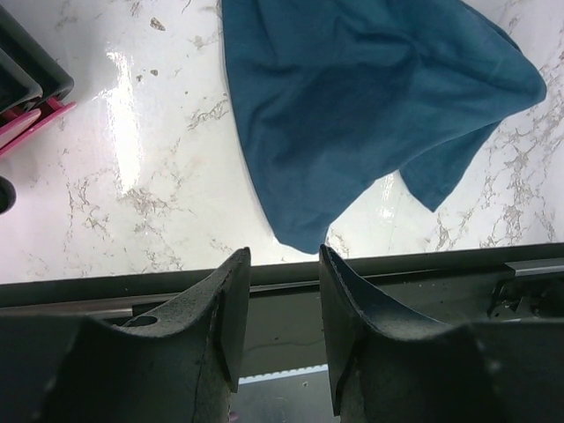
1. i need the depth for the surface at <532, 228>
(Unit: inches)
I'd say 17.7 in.
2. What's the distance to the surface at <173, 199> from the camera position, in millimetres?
Maybe 312 mm.
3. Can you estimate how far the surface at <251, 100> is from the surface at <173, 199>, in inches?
~4.4 in
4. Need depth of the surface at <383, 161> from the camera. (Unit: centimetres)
Somewhere near 27.1 cm.
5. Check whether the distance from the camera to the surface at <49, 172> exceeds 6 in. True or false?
true
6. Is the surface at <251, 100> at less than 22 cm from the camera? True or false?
false
